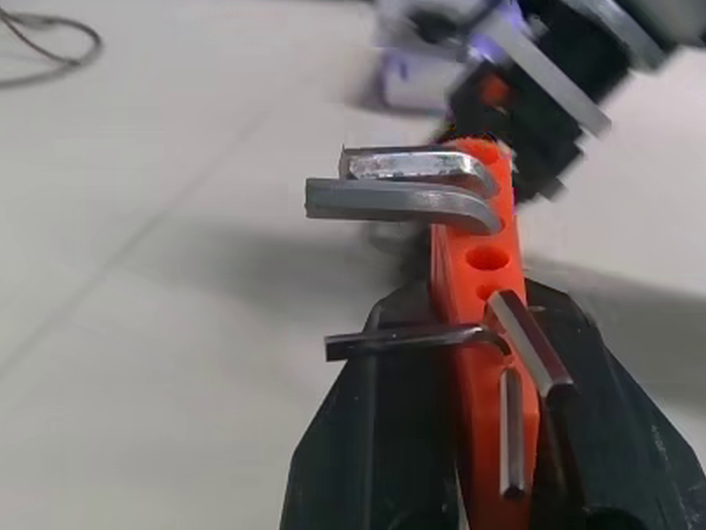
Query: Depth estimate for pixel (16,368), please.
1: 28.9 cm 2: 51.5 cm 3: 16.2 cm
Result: 1
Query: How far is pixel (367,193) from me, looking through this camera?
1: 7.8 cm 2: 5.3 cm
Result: 1
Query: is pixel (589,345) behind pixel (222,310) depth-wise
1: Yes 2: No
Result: 2
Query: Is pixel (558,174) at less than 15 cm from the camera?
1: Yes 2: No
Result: 2
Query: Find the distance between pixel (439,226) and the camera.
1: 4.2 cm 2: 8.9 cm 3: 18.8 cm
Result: 2
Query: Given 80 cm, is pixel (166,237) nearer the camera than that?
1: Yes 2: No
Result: 1
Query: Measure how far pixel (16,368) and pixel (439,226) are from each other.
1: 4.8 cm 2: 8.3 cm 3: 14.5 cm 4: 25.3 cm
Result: 4
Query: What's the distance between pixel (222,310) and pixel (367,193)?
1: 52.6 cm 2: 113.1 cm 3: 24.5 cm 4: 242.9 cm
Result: 3
